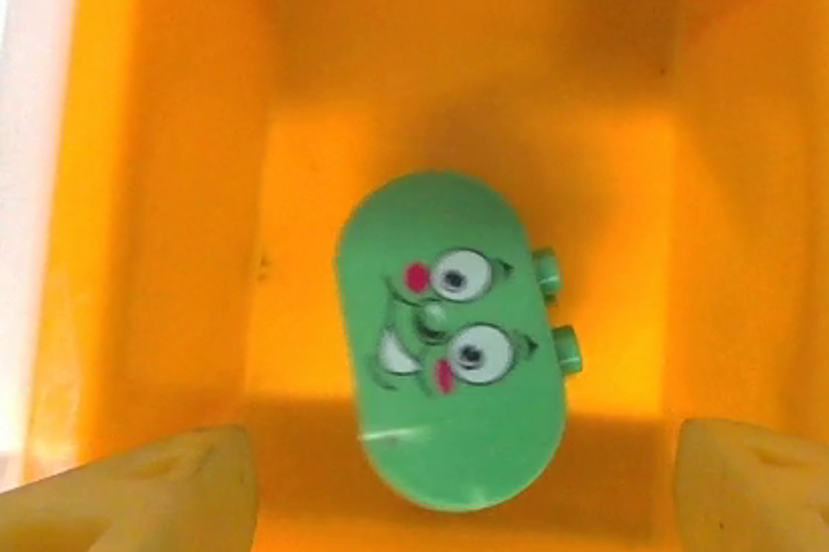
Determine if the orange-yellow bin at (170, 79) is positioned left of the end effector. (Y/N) Y.
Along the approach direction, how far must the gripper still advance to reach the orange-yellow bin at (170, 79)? 53 millimeters.
